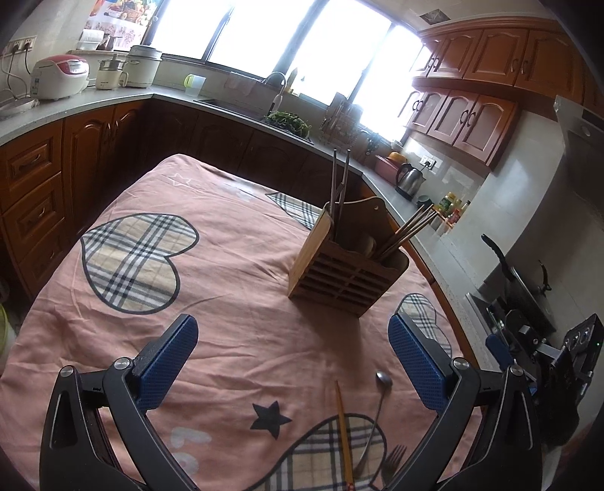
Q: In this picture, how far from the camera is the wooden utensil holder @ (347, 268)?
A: 322mm.
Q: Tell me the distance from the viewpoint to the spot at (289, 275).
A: 394mm.
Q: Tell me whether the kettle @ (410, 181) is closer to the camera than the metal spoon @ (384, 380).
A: No.
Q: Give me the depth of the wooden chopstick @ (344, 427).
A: 211mm.
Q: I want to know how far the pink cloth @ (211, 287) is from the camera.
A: 294mm.
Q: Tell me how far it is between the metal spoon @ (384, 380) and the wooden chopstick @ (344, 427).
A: 108mm.
